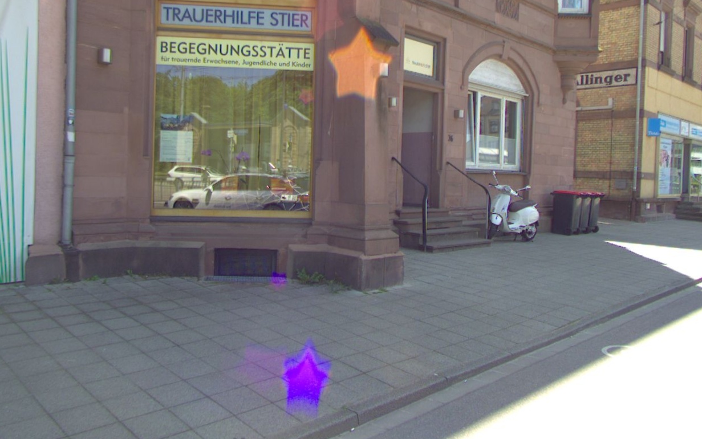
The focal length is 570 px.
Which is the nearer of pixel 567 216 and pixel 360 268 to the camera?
pixel 360 268

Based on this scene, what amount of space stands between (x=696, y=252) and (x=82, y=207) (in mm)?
11696

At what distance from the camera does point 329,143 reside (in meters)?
7.24

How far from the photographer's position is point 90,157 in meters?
6.36

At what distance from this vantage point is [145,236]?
6732 mm

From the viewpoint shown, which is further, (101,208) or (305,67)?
(305,67)

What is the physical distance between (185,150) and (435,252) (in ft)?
15.1

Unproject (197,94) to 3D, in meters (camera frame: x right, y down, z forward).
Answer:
(-2.11, -1.64, 7.49)

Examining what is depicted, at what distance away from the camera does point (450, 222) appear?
1124 centimetres

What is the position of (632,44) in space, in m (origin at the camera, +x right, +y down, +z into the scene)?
(9.74, -5.94, 20.69)

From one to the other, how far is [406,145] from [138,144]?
670 centimetres

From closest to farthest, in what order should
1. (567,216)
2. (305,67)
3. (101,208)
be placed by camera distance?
1. (101,208)
2. (305,67)
3. (567,216)

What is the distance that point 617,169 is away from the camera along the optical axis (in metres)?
21.2

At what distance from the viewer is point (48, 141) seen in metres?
6.00

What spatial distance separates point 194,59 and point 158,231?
7.16 ft

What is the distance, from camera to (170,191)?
7.55 m

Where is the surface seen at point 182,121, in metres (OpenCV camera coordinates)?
(-2.20, -1.22, 7.13)

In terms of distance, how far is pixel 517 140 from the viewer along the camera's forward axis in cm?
1448

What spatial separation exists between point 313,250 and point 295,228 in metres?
0.42

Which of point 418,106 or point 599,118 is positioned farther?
point 599,118

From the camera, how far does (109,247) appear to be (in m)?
6.41

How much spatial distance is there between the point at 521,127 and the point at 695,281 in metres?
6.16

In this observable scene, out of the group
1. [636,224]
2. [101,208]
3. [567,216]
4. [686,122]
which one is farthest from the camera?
[686,122]
